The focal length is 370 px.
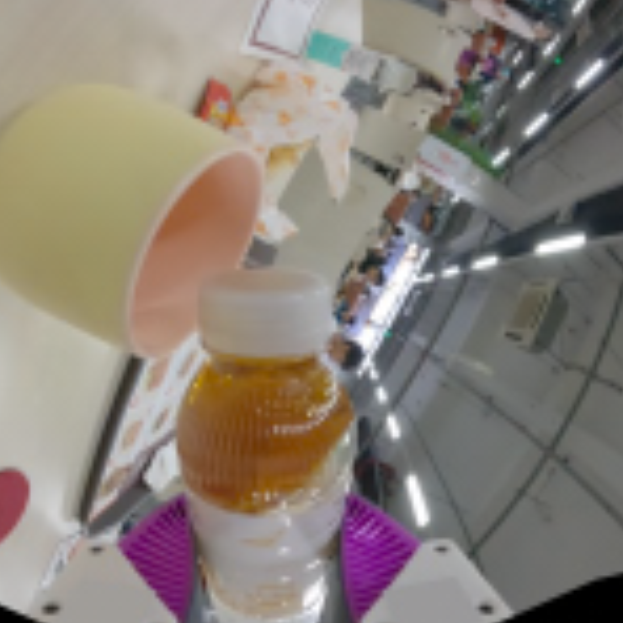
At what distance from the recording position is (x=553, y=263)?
14.909 feet

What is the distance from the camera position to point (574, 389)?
3.48 meters

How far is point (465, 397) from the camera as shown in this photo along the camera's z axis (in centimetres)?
570.0

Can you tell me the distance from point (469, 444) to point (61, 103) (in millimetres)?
5783

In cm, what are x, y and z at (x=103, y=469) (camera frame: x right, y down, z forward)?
(-21.4, 16.0, 31.1)

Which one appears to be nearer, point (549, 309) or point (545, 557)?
point (545, 557)

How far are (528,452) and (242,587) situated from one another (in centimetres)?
477.5

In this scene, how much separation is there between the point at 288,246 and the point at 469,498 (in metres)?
4.83

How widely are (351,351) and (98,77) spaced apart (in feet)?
8.42

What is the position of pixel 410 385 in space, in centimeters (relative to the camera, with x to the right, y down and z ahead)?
(206.7, 146.7, 731.9)

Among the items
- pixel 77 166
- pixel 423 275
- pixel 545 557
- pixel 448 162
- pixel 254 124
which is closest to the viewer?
pixel 77 166

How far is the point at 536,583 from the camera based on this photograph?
91.71 inches

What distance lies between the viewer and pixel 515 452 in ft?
12.78

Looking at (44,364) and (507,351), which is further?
(507,351)

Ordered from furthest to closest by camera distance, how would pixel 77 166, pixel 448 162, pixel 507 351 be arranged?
pixel 448 162
pixel 507 351
pixel 77 166

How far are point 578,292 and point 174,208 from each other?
519.0 cm

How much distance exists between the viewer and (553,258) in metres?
4.56

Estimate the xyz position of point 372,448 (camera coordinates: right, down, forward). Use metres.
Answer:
(1.288, 2.723, 7.039)

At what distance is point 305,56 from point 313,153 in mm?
414

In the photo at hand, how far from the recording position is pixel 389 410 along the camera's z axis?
7.59 metres

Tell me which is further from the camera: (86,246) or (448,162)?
(448,162)

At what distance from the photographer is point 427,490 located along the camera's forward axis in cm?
510.9

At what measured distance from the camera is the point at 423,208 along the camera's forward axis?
7379 mm
